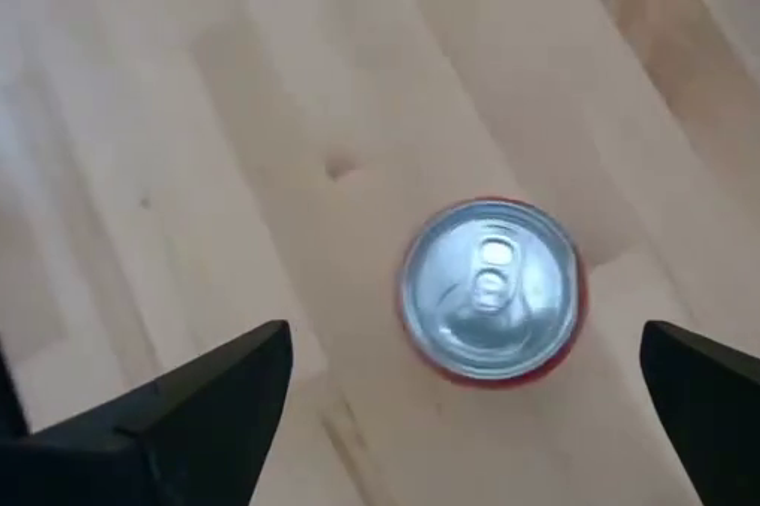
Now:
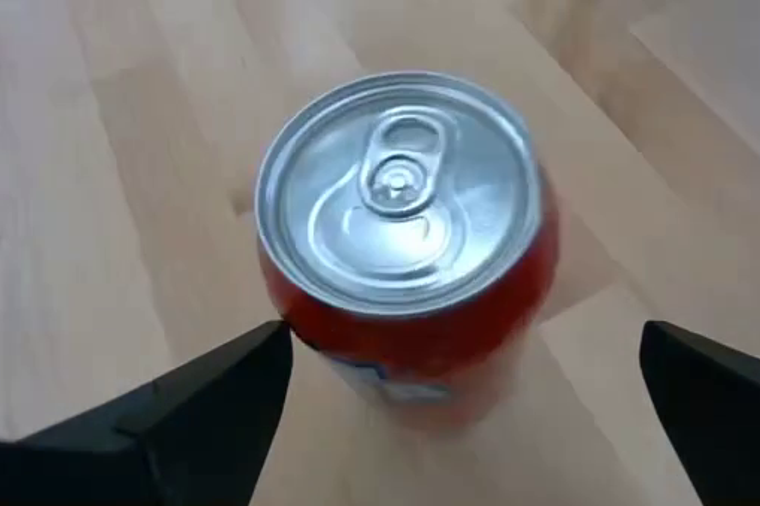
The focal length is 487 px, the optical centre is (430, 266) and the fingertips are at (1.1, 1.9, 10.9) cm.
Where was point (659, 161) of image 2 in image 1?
[694, 132]
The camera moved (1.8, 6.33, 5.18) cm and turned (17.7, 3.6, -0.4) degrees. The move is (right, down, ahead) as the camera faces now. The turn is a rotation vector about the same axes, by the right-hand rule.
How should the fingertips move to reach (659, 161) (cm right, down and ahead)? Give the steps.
Same point in image 1: (694, 132)
Lens distortion: small
Corrected for the turn = (694, 132) rotated by (-17.7, -3.6, 0.4) degrees = (648, 289)
Shift in y = 289 - 161 = 128 px
Pixels from centre = 289 - 266 = 23 px
Depth = (focal length · move down - pixels from centre · move ahead) / shift = (487 · 6.33 - 23 · 5.18) / 128 = (3082.71 - 119.14) / 128 = 2963.57 / 128 = 23.2 cm
Right of the camera = (x - centre x) · depth / focal length = (659 - 430) · 23.2 / 487 = 10.9 cm
Down from the camera = (y - centre y) · depth / focal length = (161 - 266) · 23.2 / 487 = -5.0 cm
Offset = (right, down, depth) - fingertips = (10.9, -5.0, 23.2) - (1.1, 1.9, 10.9) = (9.8, -6.9, 12.3) cm
If I closed now, would that point be between the fingertips? no
